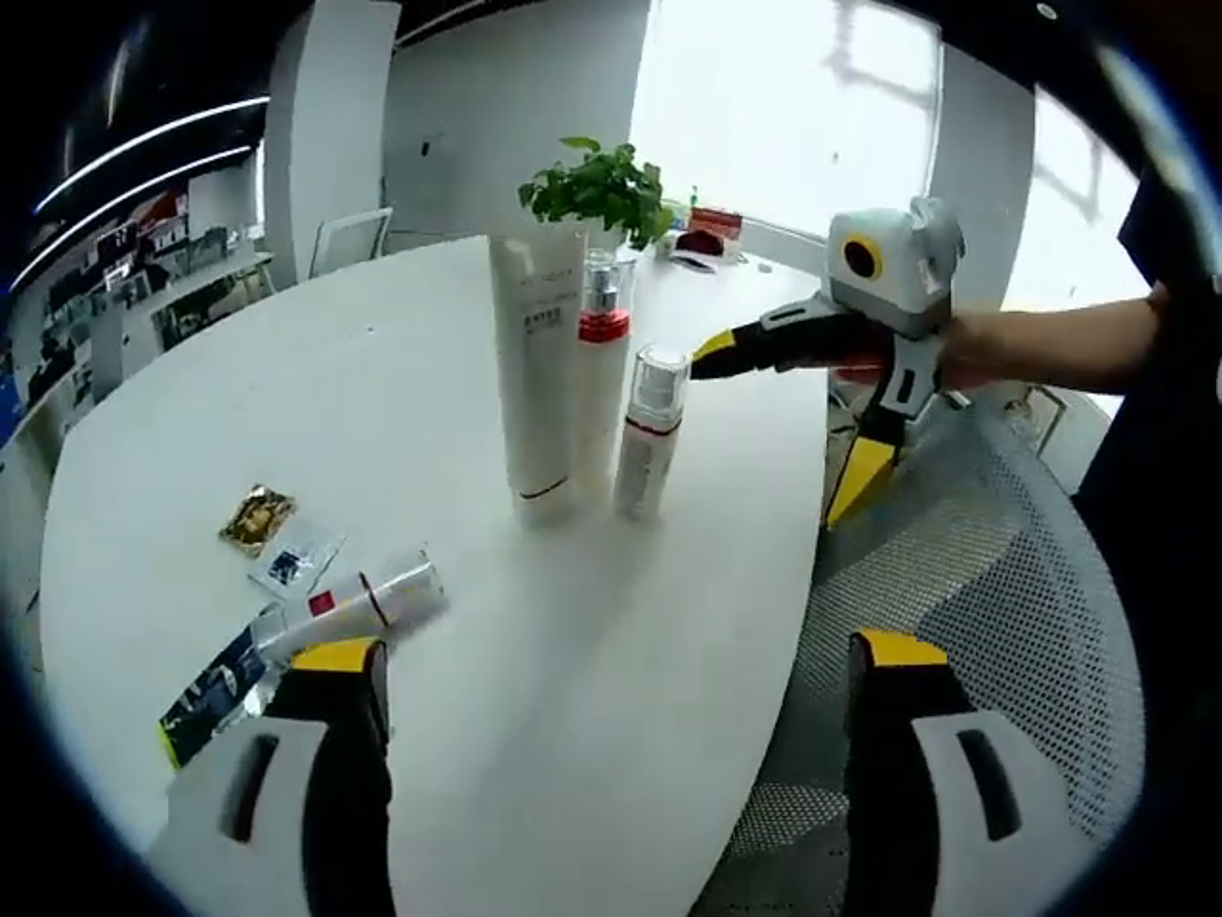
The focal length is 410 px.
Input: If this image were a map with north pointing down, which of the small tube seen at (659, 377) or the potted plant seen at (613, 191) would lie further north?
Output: the small tube
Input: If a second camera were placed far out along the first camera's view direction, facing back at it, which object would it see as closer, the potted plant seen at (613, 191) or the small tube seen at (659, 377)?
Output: the potted plant
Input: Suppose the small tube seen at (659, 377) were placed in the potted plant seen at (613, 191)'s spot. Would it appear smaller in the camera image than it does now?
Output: yes
